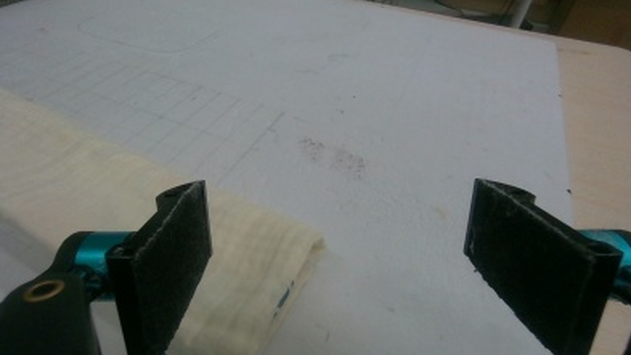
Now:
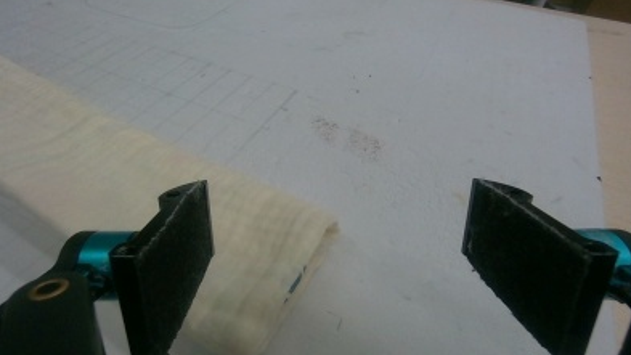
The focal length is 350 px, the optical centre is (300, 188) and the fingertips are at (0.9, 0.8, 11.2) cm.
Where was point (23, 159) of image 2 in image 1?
[19, 184]
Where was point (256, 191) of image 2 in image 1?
[246, 211]
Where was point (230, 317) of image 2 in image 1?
[222, 332]
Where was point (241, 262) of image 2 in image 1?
[232, 279]
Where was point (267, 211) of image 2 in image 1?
[256, 229]
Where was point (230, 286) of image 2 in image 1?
[222, 303]
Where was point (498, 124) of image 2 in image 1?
[475, 141]
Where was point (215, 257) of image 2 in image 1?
[209, 273]
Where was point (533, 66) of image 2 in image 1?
[508, 85]
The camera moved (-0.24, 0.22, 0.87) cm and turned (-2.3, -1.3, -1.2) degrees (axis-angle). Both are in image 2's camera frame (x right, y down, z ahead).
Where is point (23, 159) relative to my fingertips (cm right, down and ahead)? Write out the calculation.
In image 1: (19, 184)
Lens distortion: small
With the camera's turn undone = (19, 184) rotated by (2.3, 1.3, 1.2) degrees = (32, 164)
Shift in x = 32 − 23 = 9 px, too small to triangulate
Depth ≈ 18.8 cm
Right of the camera ≈ -15.1 cm
Down from the camera ≈ -1.6 cm
Offset = (right, down, depth) − fingertips = (-15.1, -1.6, 18.8) − (0.9, 0.8, 11.2) = (-16.0, -2.4, 7.6) cm
Between the fingers? no
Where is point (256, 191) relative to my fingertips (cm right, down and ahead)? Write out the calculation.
In image 1: (246, 211)
Lens distortion: small
With the camera's turn undone = (246, 211) rotated by (2.3, 1.3, 1.2) degrees = (254, 196)
Shift in y = 196 − 191 = 5 px, too small to triangulate
Depth ≈ 17.2 cm
Right of the camera = (x − centre x) × depth / focal length = (256 − 300) × 17.2 / 350 = -2.2 cm
Down from the camera = (y − centre y) × depth / focal length = (191 − 188) × 17.2 / 350 = 0.1 cm
Offset = (right, down, depth) − fingertips = (-2.2, 0.1, 17.2) − (0.9, 0.8, 11.2) = (-3.1, -0.7, 6.0) cm
Between the fingers? no
